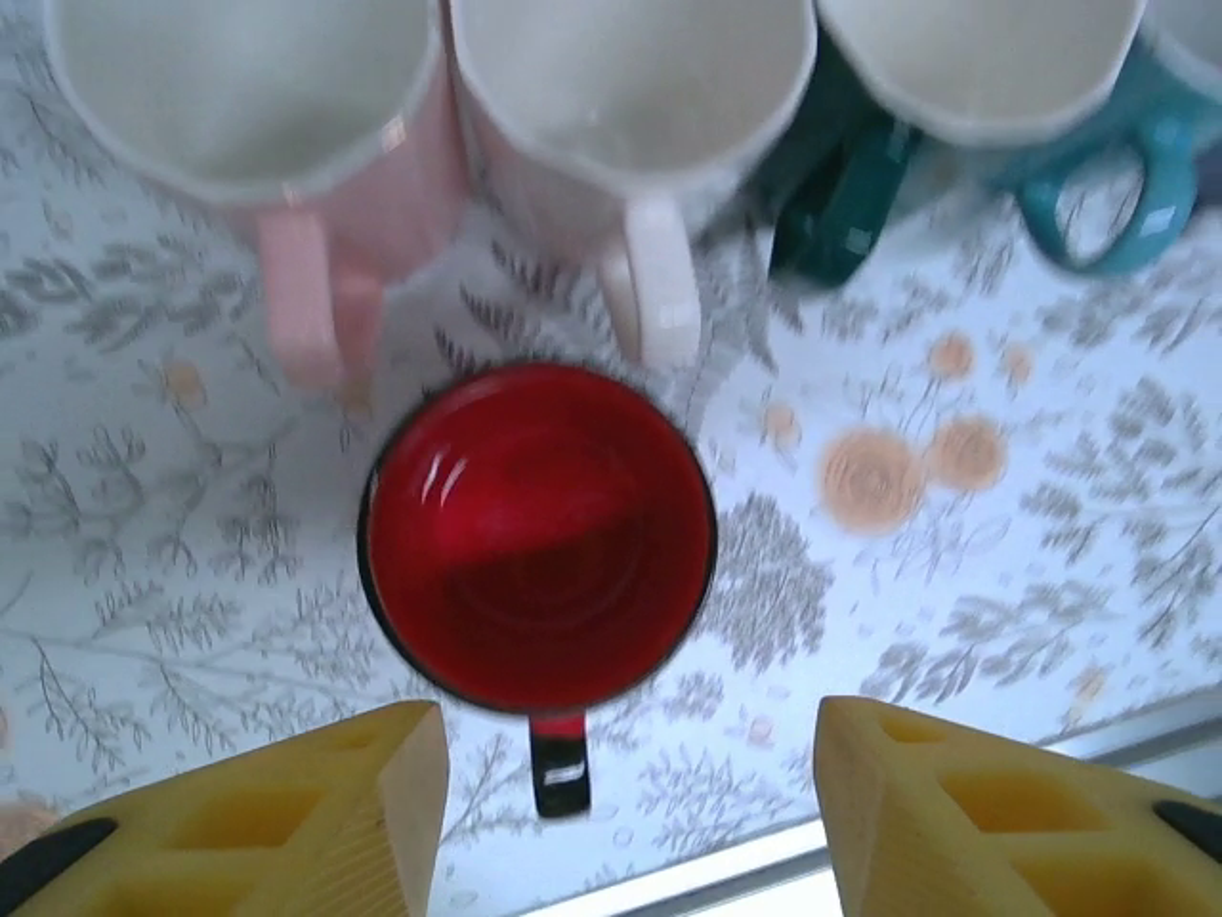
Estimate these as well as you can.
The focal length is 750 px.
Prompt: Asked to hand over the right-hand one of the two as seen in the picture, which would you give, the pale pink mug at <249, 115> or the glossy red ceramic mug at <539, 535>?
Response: the glossy red ceramic mug

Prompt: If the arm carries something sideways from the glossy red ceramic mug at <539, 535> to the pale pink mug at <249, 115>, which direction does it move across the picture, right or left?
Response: left

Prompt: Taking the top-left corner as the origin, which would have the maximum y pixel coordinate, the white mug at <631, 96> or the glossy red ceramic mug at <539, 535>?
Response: the glossy red ceramic mug

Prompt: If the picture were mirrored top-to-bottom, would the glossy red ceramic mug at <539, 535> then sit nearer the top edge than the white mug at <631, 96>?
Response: yes

